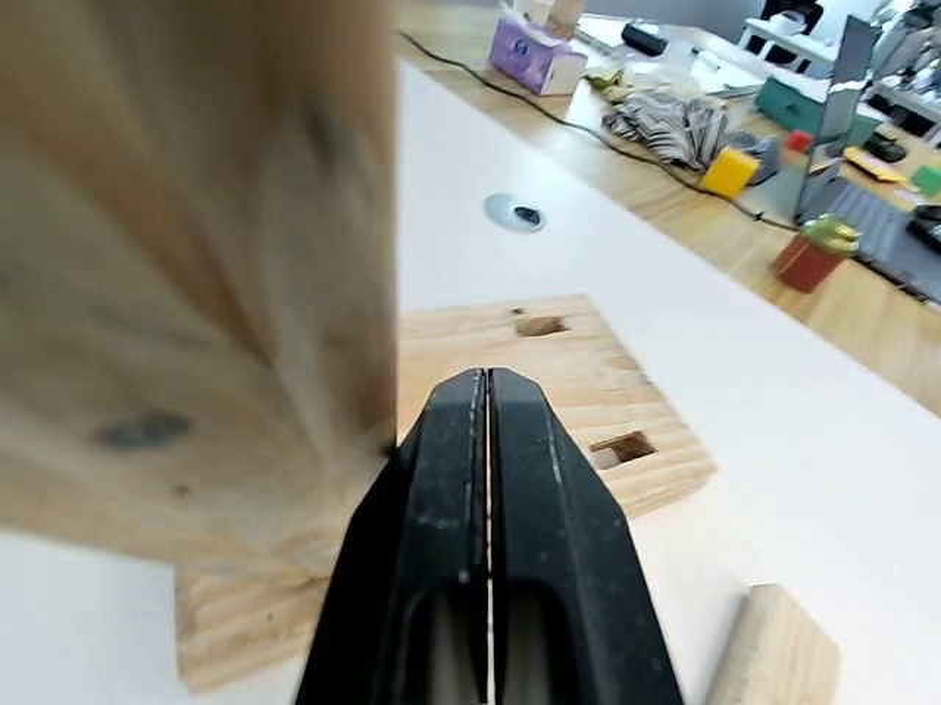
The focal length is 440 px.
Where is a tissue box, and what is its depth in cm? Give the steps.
Position in the image: (537, 59)
Endpoints: (494, 38), (576, 82)
Span in the image = √((576 − 494)² + (82 − 38)²) = 93 px
Physical span ≈ 14.5 cm
Distance from the camera = focal length × physical span / span in the image = 440 × 14.5 / 93 = 68.6 cm
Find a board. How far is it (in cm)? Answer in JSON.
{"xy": [237, 624], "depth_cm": 13.6}
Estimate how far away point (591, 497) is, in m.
0.065
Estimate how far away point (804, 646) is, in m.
0.198
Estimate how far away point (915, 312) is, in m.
0.532
